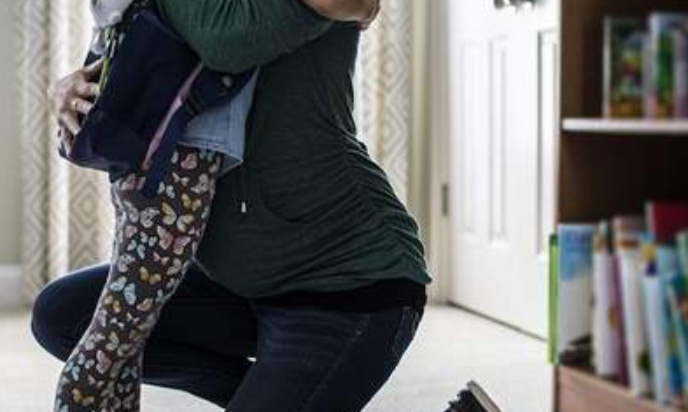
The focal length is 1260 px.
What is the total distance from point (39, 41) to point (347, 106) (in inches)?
88.8

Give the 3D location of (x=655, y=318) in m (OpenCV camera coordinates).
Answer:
(0.43, 0.15, 1.74)

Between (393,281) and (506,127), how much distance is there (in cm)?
187

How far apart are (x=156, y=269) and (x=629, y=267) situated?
66cm

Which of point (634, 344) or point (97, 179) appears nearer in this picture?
point (634, 344)

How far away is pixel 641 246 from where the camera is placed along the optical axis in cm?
178

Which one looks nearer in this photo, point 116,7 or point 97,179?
point 116,7

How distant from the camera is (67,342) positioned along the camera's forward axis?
1.87 meters

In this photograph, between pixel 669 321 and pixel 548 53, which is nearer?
pixel 669 321

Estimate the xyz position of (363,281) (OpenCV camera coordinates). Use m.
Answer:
(0.03, 0.10, 1.70)

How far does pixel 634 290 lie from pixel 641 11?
44cm

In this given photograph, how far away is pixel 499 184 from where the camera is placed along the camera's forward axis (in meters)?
3.58

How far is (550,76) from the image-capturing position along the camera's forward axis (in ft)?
10.6

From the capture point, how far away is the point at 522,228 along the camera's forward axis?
343 centimetres

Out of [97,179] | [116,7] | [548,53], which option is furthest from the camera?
[97,179]

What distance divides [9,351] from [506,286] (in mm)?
1365

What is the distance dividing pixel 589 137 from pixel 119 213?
2.40ft

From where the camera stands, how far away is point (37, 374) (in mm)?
2849

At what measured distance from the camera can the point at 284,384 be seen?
1.67m

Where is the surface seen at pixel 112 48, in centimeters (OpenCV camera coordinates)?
(-31, -21, 166)

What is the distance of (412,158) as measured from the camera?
4055 mm

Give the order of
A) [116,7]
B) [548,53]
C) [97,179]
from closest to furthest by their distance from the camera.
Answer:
[116,7]
[548,53]
[97,179]

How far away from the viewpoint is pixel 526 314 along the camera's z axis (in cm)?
341
